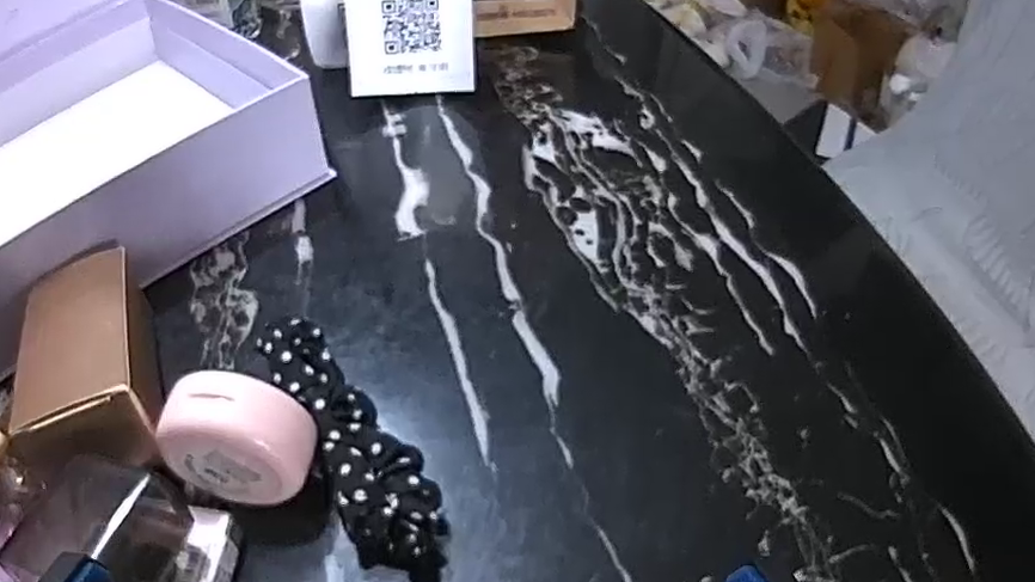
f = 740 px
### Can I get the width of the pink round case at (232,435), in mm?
To grasp the pink round case at (232,435), the gripper must open about 48 mm.

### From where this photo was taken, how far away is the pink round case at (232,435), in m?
The pink round case at (232,435) sits 0.209 m from the camera.

